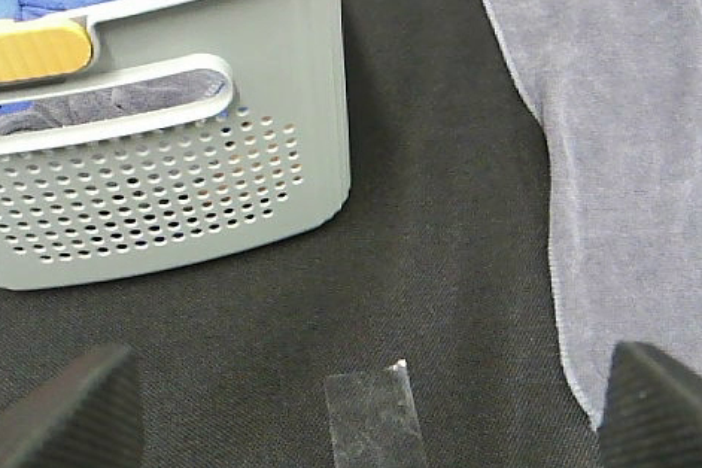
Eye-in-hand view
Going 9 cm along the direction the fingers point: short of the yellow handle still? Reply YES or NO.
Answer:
YES
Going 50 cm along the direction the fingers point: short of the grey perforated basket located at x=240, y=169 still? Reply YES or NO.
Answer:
NO
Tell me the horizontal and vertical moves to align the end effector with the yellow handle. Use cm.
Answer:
Left 14.1 cm, then up 2.6 cm
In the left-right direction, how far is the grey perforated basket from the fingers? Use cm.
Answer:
Left 6.5 cm
